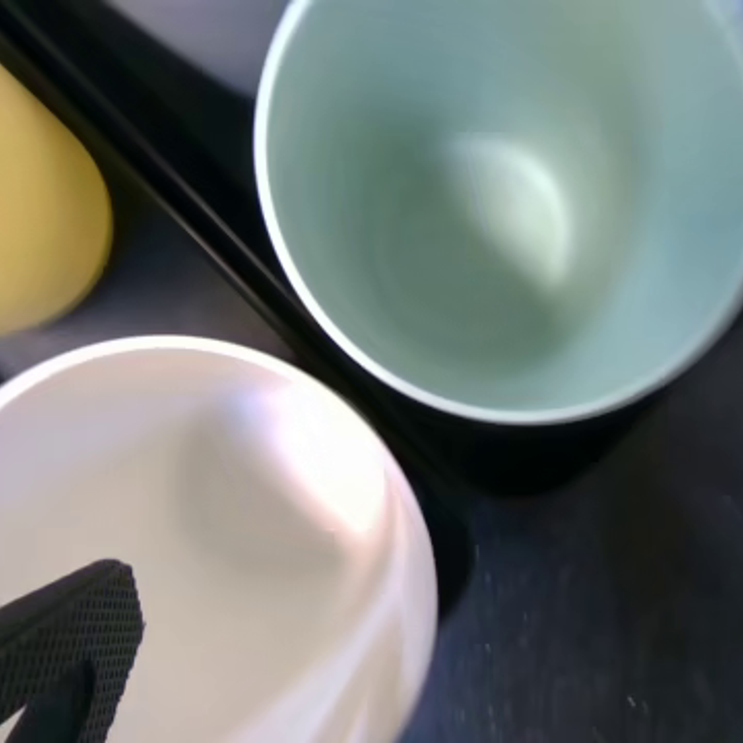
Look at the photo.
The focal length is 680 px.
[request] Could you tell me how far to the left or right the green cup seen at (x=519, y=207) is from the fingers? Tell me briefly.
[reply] I'd say 0.006 metres to the right.
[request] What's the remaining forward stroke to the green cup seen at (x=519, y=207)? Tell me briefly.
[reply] Around 0.104 metres to go.
